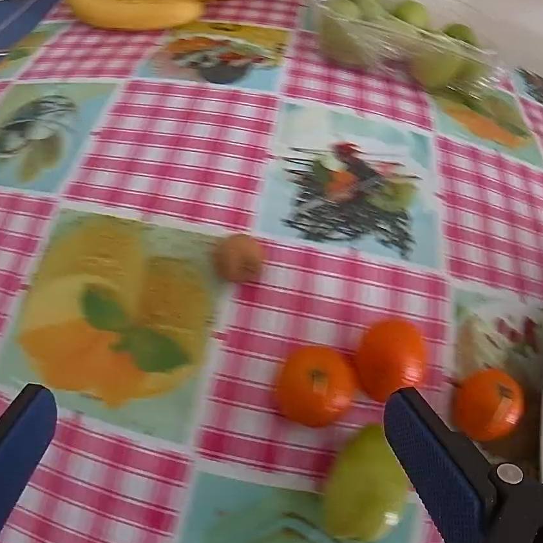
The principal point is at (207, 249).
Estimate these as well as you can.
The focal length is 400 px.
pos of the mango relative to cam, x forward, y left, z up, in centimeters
(13.3, -5.9, -8.5)

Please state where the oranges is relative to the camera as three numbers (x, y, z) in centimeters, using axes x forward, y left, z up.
(15.8, -4.1, -4.8)

